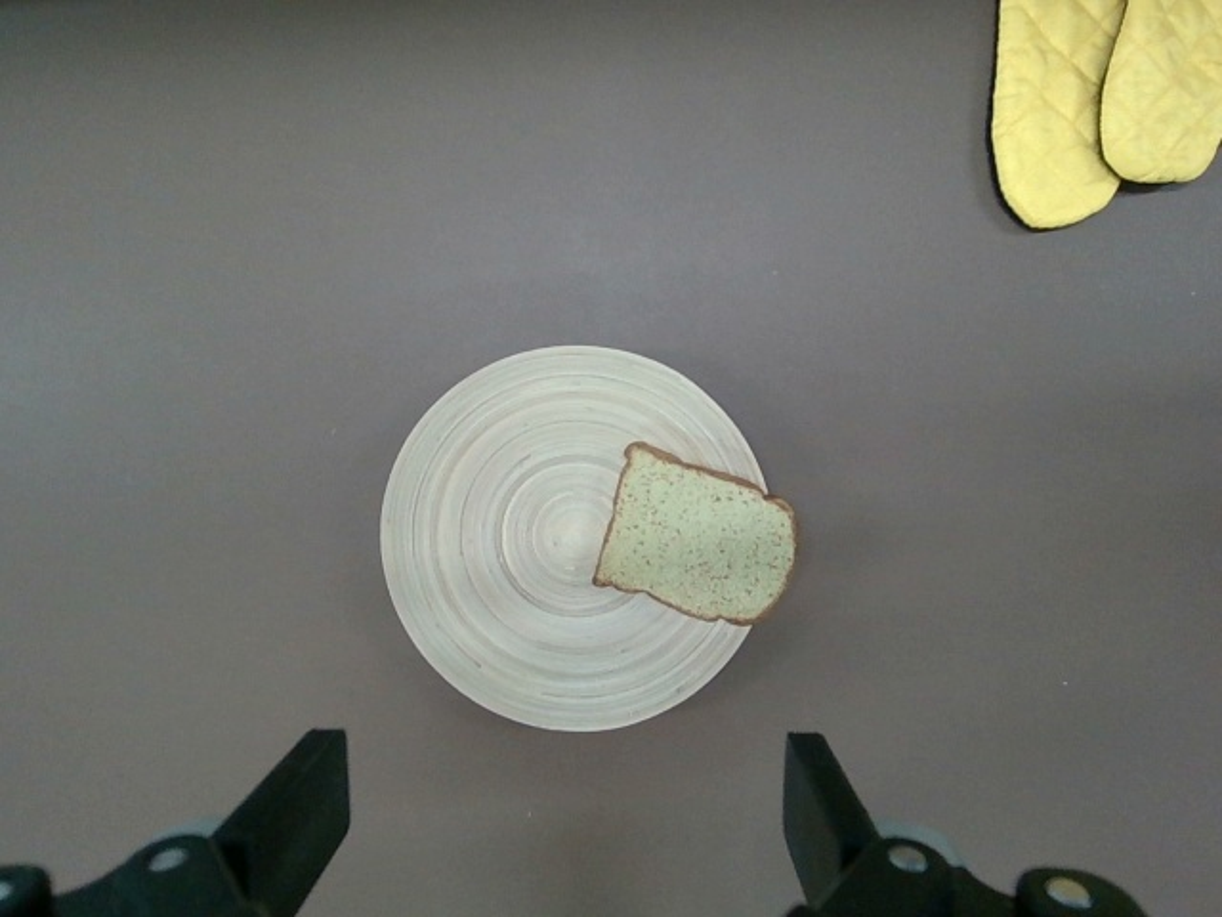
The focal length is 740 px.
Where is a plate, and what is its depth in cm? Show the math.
Pixel: (506, 472)
Endpoints: (548, 728), (588, 348)
Size in pixels = √((588 − 548)² + (728 − 348)²) = 382 px
True size ≈ 29.9 cm
Distance from the camera = focal length × true size / size in pixels = 740 × 29.9 / 382 = 57.9 cm
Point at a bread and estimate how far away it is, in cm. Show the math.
Pixel: (697, 539)
Endpoints: (614, 512), (790, 568)
Size in pixels = √((790 − 614)² + (568 − 512)²) = 185 px
True size ≈ 13.8 cm
Distance from the camera = focal length × true size / size in pixels = 740 × 13.8 / 185 = 55.2 cm
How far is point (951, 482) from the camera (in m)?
0.59
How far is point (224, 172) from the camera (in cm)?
57.6
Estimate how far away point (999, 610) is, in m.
0.60
